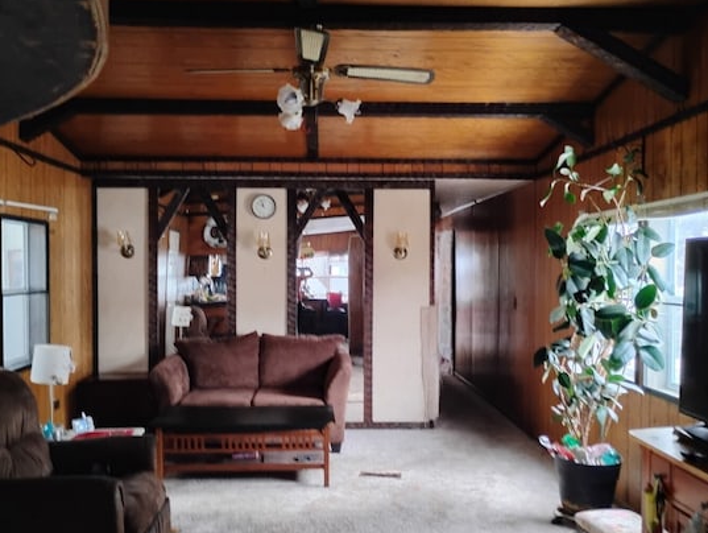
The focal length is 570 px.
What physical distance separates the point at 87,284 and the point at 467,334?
188 inches

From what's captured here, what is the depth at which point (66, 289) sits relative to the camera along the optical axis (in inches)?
199

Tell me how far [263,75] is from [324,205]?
3.71 m

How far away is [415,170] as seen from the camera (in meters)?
5.73

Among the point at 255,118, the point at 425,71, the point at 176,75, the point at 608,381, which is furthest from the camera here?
the point at 255,118

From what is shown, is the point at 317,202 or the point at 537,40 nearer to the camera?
the point at 537,40

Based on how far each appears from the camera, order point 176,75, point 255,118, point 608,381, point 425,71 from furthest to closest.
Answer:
point 255,118
point 176,75
point 608,381
point 425,71

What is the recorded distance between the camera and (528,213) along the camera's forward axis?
5579 mm

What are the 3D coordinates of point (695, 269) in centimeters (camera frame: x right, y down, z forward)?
(143, 2, 243)

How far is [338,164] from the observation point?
18.8 feet

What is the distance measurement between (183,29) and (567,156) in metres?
2.52

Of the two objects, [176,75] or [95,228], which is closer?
[176,75]

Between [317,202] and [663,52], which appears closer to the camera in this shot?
[663,52]

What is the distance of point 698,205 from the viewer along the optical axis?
10.3ft

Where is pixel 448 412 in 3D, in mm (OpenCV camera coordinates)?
(1037, 1597, 6205)

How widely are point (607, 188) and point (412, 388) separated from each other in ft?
8.69

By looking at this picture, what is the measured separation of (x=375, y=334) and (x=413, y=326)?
39 centimetres

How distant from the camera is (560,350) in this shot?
3621 mm

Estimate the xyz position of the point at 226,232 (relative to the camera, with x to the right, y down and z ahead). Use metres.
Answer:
(-1.30, -0.34, 5.75)

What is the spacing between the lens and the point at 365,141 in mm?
5385

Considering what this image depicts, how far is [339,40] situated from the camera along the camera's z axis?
371 centimetres

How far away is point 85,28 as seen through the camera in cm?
49

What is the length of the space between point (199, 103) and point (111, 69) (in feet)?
2.26
